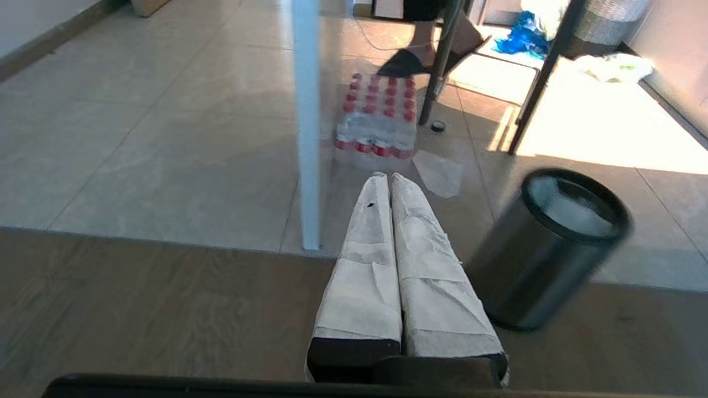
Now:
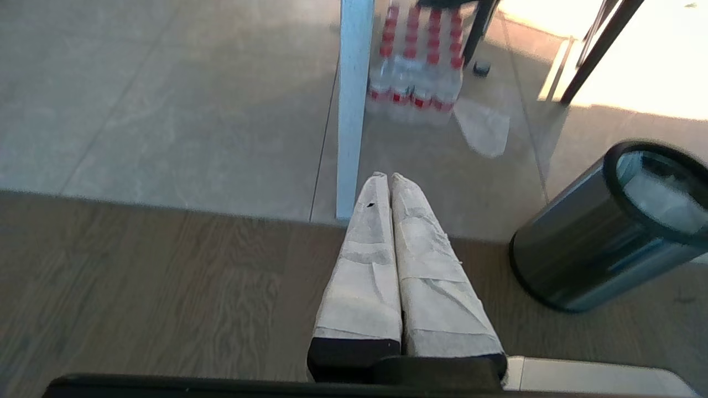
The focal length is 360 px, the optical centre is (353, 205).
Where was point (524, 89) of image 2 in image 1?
[476, 142]
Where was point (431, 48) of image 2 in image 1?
[388, 106]
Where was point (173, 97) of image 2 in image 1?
[163, 148]
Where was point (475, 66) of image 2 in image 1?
[433, 124]
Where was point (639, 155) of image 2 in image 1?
[553, 180]
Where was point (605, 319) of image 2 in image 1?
[554, 336]
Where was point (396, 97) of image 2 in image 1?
[360, 146]
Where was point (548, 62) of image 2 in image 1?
[497, 121]
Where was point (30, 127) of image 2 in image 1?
[28, 173]
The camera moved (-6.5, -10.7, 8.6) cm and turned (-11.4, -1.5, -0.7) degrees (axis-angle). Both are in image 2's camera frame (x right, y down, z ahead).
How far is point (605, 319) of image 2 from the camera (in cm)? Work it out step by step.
Match in image 1: (554, 336)
Lens distortion: small
Corrected for the turn = (554, 336) rotated by (11.4, 1.5, 0.7) degrees = (555, 263)
Parallax in y = 263 - 319 = -56 px
Pixels from centre = 263 - 205 = 58 px
Depth = (focal length * move down - pixels from centre * move ahead) / parallax = (360 * (-10.7) - 58 * 8.6) / (-56) = (-3852 - 498.8) / (-56) = -4350.8 / (-56) = 77.7 cm
